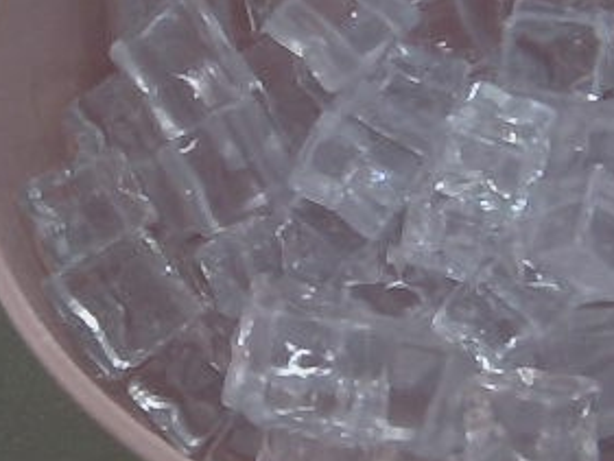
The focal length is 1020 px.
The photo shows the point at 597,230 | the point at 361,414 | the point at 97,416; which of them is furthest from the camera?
the point at 597,230

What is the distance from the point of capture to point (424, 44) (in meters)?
0.24

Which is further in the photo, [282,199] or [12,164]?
[282,199]

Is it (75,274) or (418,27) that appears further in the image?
(418,27)

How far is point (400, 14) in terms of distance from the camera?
0.772 feet

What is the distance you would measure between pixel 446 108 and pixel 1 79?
0.09 m

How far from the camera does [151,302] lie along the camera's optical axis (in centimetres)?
19.4

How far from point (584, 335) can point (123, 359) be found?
0.09 m

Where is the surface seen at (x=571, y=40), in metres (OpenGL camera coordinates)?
(0.062, 0.044, -0.239)

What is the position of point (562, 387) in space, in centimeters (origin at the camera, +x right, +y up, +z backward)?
(4.7, -2.9, -18.7)

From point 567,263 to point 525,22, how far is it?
2.65 inches

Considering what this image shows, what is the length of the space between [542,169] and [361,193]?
3.8 centimetres

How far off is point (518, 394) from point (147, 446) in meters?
0.07

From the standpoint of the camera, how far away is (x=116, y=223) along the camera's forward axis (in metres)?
0.20

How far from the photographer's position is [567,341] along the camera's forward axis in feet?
0.64

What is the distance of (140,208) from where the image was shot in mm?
203

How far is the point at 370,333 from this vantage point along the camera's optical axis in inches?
7.27

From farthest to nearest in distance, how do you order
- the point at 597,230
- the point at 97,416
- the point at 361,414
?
1. the point at 597,230
2. the point at 361,414
3. the point at 97,416

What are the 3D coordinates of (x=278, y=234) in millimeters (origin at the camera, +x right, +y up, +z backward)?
(-6, -1, -212)

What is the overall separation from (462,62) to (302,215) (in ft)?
0.18

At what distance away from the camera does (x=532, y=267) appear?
0.663 ft

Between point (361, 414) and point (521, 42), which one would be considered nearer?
point (361, 414)

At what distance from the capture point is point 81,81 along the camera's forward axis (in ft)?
0.73
